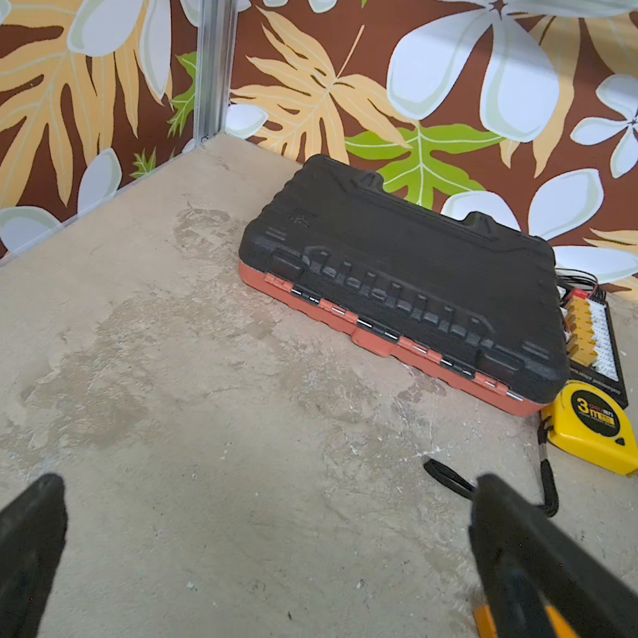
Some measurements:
length of the black case at [448, 283]: 258mm
camera-to-tape measure at [590, 430] distance: 297mm
true distance the black case at [448, 283] to the tape measure at [590, 430]: 136mm
